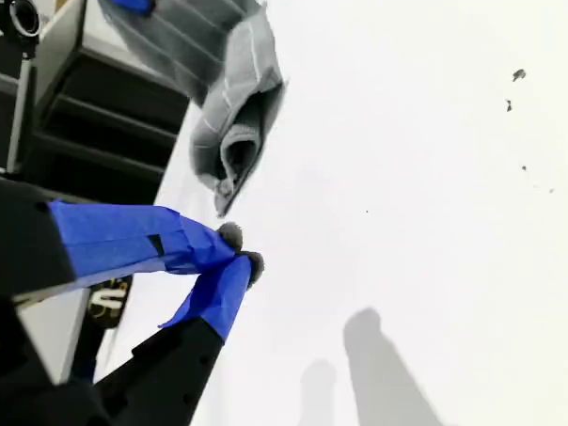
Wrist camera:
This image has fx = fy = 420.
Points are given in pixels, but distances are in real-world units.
Between the spot at pixel <529, 305> and the spot at pixel <330, 339>, the distance is 3.1 in.
From the viewpoint of this photo, the spot at pixel <529, 305> is 3.8 in away.
The spot at pixel <165, 145> and the spot at pixel <386, 404> are 96.9 in apart.
The distance between the lens and the spot at pixel <330, 339> is 6.2 in.
From where the picture was taken, the spot at pixel <165, 145> is about 96.0 in away.
The photo places the spot at pixel <386, 404> at a depth of 4.9 in.
